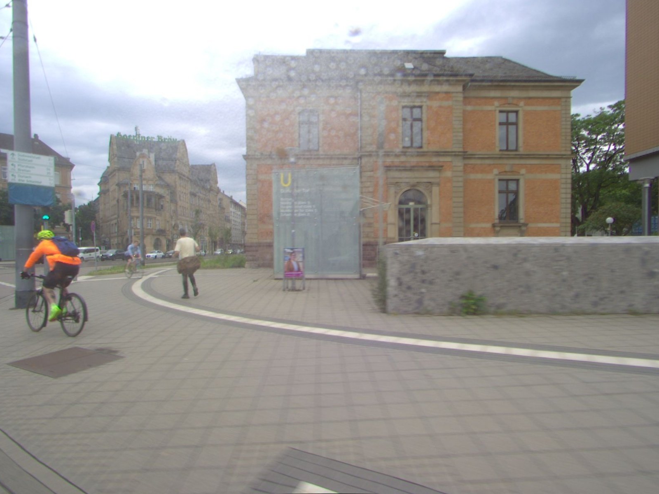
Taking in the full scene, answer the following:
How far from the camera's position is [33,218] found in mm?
10303

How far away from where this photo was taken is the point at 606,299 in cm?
743

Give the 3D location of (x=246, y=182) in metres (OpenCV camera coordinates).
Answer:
(-5.03, -3.74, 24.46)

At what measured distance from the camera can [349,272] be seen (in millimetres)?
15610

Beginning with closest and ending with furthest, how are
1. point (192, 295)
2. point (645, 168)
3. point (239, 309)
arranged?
point (239, 309) → point (192, 295) → point (645, 168)

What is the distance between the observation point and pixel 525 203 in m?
25.0

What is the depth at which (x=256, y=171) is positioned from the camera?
967 inches

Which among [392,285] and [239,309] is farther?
[239,309]

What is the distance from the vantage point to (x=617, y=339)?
5.66 meters

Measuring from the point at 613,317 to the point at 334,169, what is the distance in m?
10.6

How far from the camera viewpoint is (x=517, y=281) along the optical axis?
763cm

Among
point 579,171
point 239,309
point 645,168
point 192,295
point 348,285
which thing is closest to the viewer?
point 239,309

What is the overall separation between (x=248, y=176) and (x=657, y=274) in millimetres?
20817

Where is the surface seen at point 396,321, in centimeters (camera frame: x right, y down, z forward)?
(119, 128, 721)

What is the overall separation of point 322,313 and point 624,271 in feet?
18.6

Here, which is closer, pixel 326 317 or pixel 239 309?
pixel 326 317

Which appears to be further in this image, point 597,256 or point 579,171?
point 579,171

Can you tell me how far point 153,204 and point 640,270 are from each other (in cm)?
8270

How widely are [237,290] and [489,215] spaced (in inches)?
716

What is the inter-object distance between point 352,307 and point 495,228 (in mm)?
18850

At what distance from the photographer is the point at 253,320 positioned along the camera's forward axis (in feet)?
24.9

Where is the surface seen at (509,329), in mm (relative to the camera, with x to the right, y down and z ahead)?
(2831, 1260, 6374)

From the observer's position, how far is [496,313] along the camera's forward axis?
25.1 feet
